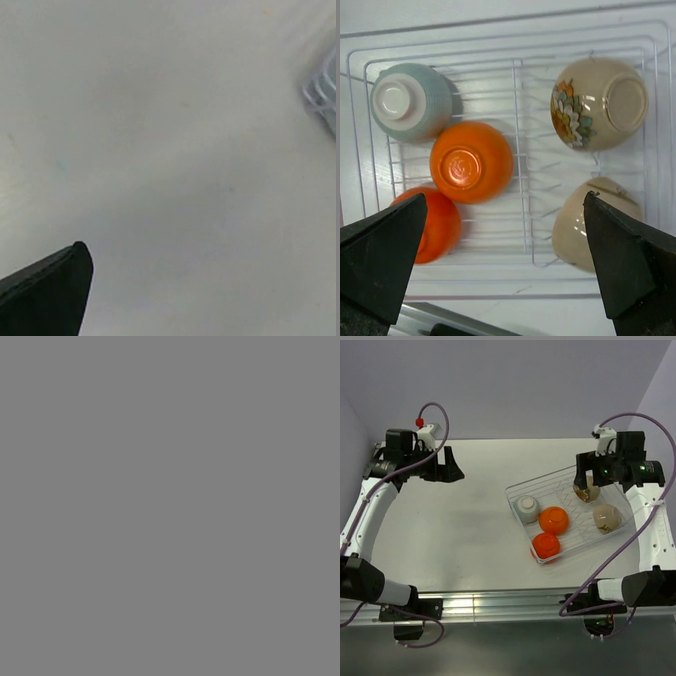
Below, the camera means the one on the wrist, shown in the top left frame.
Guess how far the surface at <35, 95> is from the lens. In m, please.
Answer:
~0.388 metres
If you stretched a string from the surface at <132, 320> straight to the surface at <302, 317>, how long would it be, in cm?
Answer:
~14.2 centimetres
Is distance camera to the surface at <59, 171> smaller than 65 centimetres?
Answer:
yes
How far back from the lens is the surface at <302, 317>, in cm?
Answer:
~42.2 centimetres
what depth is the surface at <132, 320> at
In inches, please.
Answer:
~15.4 inches
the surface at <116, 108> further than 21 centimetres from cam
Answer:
yes
